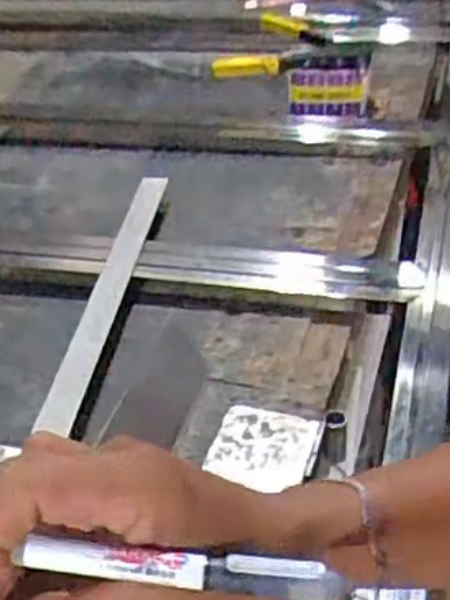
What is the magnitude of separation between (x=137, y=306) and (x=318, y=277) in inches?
8.92

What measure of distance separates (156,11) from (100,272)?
91.7 cm

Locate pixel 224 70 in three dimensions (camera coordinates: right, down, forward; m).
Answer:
(-0.003, -0.371, 1.469)

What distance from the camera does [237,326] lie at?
107.0 centimetres

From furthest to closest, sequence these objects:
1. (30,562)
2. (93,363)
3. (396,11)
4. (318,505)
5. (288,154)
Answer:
(396,11) → (288,154) → (93,363) → (318,505) → (30,562)

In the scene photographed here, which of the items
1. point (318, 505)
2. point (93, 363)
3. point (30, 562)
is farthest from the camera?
point (93, 363)

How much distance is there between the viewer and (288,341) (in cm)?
103.2

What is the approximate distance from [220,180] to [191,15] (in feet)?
2.067

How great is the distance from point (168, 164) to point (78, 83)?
0.325 m

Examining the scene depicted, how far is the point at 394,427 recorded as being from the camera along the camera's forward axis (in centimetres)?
87.9

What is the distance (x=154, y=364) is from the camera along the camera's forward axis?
3.364 feet

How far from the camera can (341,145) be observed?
1.378 meters

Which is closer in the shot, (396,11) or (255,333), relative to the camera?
(255,333)

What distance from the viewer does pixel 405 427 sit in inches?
33.82

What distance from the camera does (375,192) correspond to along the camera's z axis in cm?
128.6

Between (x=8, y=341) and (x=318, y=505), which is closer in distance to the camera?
(x=318, y=505)

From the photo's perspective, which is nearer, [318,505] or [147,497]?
[147,497]

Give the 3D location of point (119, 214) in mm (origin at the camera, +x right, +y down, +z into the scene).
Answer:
(-157, -125, 1296)

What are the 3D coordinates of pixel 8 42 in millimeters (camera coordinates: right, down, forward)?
(-428, -504, 1758)

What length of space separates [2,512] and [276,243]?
923mm

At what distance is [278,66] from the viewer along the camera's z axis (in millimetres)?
1436

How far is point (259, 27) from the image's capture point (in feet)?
5.611

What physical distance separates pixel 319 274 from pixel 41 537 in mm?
823
